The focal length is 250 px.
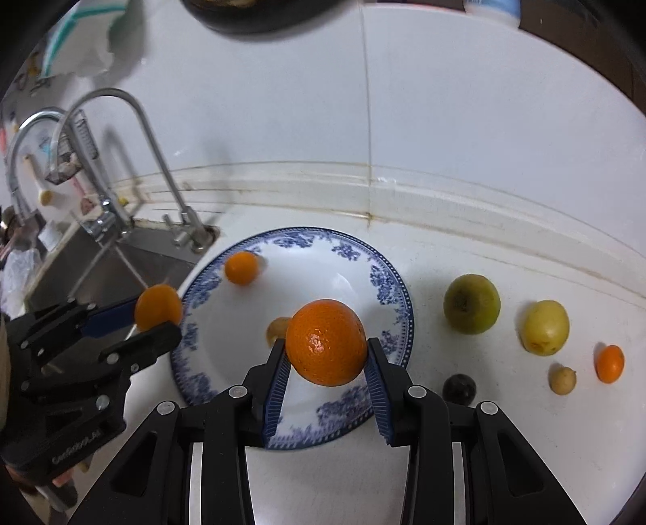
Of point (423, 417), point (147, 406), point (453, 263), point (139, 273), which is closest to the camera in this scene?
point (423, 417)

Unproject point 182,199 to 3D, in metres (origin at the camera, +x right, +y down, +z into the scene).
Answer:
(-0.182, -0.098, 0.264)

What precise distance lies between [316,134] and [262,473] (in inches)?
12.48

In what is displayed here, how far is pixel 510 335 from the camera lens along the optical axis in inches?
6.88

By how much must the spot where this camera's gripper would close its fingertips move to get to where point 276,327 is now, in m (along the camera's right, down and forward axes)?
(-0.038, 0.000, 0.050)

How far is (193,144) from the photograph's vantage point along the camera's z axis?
0.296 m

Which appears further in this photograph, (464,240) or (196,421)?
(464,240)

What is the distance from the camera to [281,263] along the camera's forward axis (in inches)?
9.79

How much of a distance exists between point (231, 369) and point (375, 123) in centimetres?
26.3

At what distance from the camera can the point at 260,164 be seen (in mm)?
297

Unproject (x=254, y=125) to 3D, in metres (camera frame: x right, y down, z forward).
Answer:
(-0.088, -0.185, 0.253)

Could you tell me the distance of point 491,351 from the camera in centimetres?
17.0

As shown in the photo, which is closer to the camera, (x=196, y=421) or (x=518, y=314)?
(x=196, y=421)

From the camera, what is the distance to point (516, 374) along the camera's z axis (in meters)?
0.152

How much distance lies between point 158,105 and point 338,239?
1.156ft

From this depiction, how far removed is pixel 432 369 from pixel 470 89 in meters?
0.244

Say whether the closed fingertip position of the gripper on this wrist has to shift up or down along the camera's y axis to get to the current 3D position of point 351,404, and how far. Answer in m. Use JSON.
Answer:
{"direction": "down", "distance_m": 0.048}

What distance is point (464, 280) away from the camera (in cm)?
16.9

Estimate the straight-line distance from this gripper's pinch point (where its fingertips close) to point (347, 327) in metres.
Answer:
0.030

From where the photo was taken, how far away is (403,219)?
27.4 cm

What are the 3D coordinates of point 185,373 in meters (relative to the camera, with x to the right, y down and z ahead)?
(-0.117, 0.079, 0.173)

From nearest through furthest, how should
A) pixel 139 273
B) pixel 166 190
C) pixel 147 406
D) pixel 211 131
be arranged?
pixel 147 406, pixel 211 131, pixel 139 273, pixel 166 190

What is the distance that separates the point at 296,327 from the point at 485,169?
0.240 meters

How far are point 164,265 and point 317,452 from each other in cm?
31.5

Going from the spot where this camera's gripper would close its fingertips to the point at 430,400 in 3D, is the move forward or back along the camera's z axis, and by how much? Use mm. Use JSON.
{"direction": "back", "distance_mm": 59}

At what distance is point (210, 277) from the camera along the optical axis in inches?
9.41
